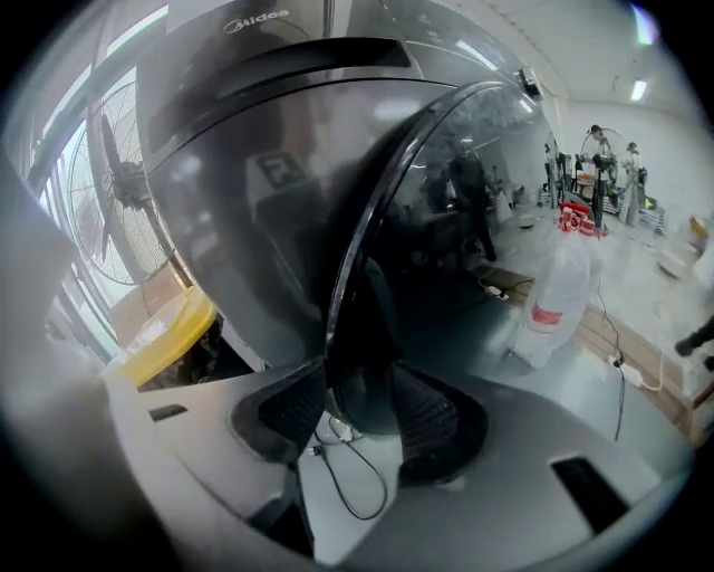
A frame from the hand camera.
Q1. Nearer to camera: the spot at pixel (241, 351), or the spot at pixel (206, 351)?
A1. The spot at pixel (206, 351)

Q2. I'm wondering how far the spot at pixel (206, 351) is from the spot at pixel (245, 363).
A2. Around 14.7 centimetres

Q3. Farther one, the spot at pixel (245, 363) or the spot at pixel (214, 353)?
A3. The spot at pixel (245, 363)

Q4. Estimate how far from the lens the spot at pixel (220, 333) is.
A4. Around 32.7 centimetres

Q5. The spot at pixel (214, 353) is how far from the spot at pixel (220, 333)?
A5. Around 5.6 centimetres

